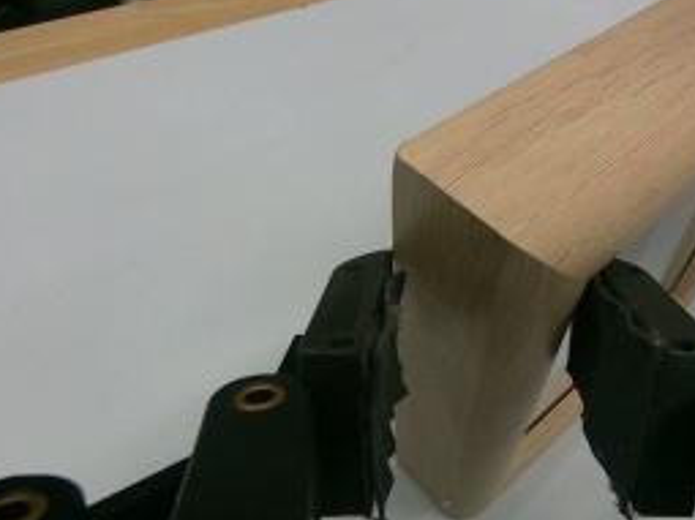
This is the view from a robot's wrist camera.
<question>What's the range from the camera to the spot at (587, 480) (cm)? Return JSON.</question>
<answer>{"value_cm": 16.7}</answer>
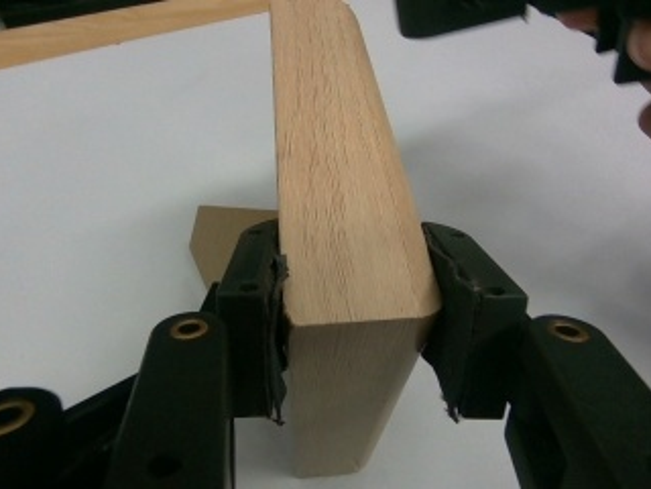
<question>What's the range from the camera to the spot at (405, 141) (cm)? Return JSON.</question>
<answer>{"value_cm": 30.3}</answer>
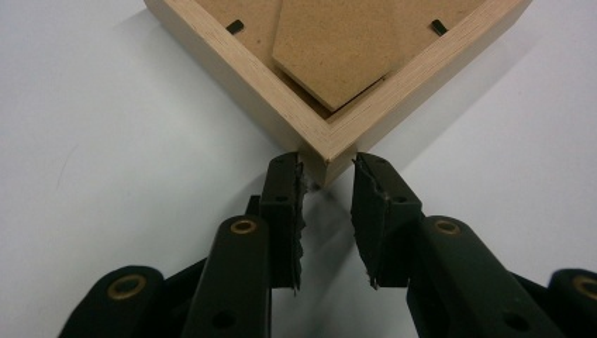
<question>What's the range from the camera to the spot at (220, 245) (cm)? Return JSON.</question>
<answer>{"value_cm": 6.2}</answer>
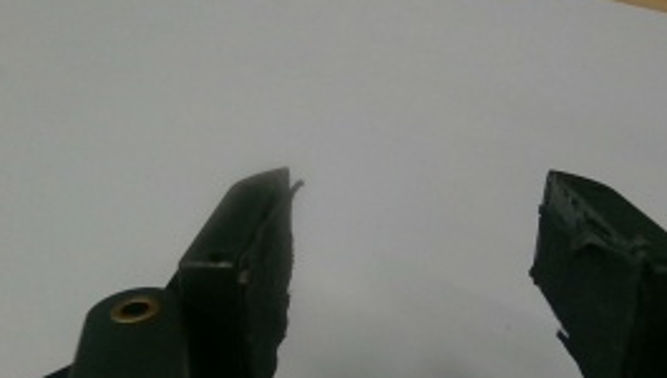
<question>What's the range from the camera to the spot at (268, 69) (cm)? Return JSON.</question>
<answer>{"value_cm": 28.3}</answer>
